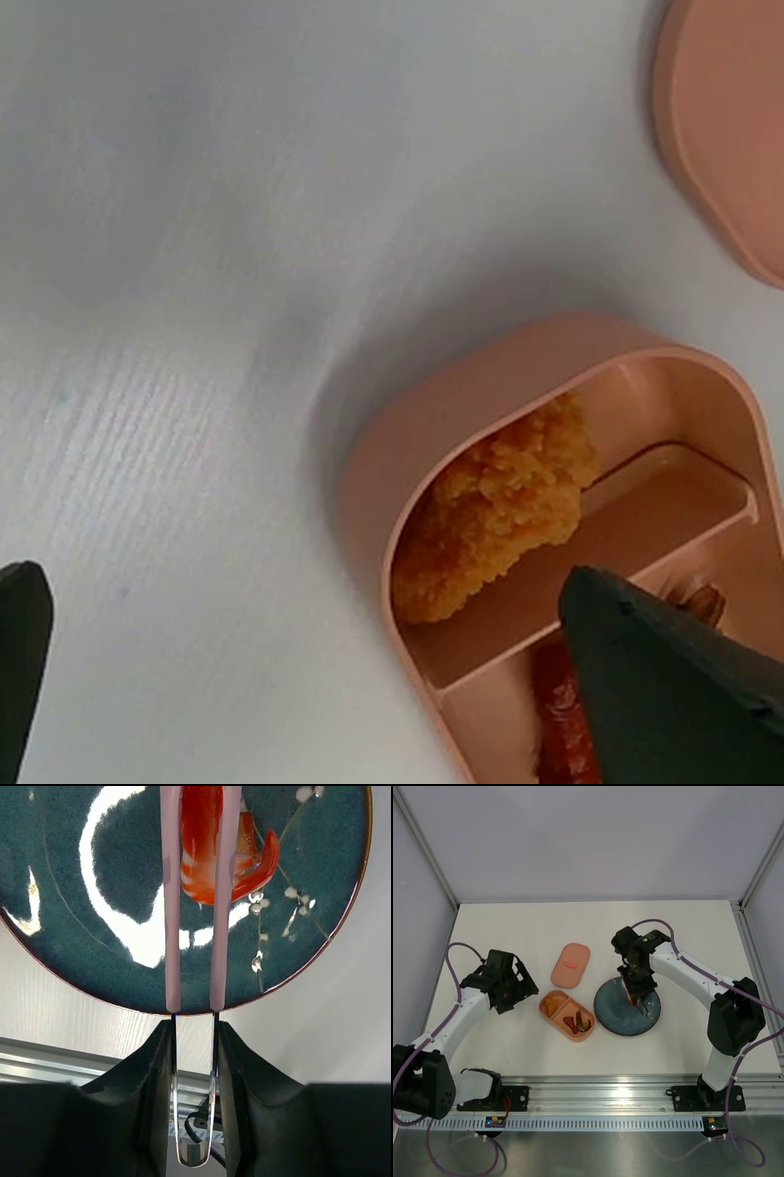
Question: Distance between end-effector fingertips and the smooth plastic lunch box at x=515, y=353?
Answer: 99mm

